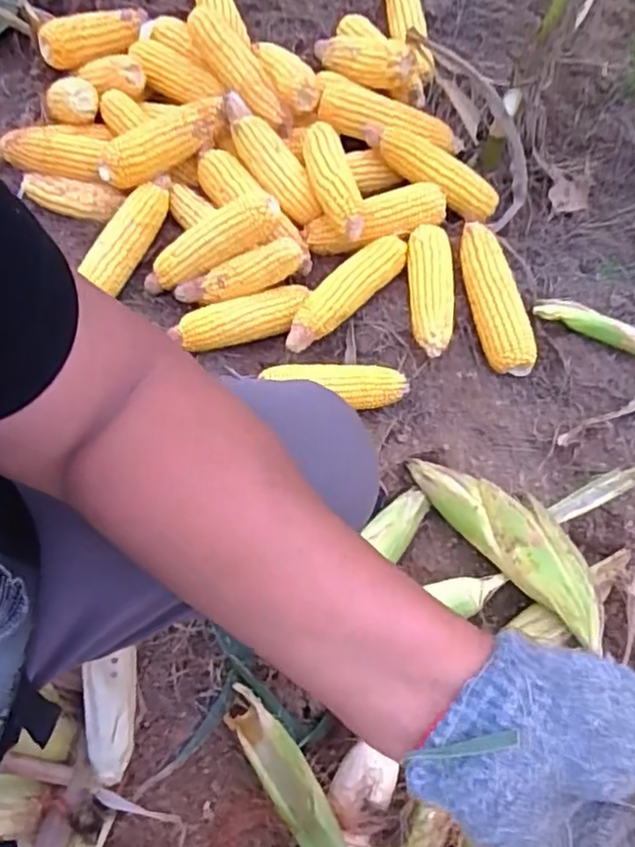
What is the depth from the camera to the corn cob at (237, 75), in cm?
92.8
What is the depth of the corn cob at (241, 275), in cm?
85.4
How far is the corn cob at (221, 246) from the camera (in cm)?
85.0
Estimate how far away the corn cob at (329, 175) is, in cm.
87.1
